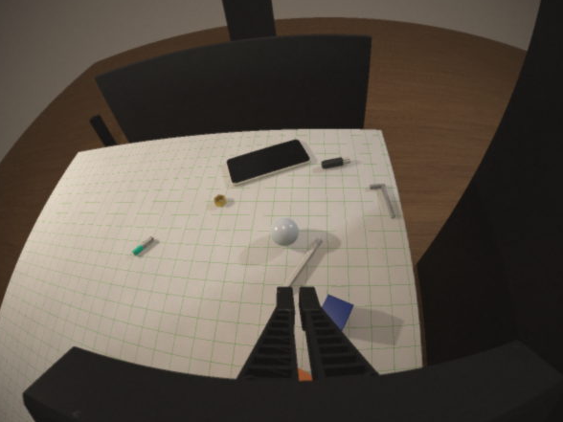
<question>What's the distance from my viewpoint to the block @ (337, 310)?</question>
<answer>11.9 inches</answer>
<question>What's the length of the vector from the phone @ (267, 162) to the ball @ (284, 232)?</question>
<answer>7.2 inches</answer>
<question>What distance separates the spot at (202, 358) from the battery @ (143, 246)?</question>
<answer>8.6 inches</answer>
<question>From this vantage point, how far off is the ball @ (284, 232)?</question>
<answer>14.8 inches</answer>
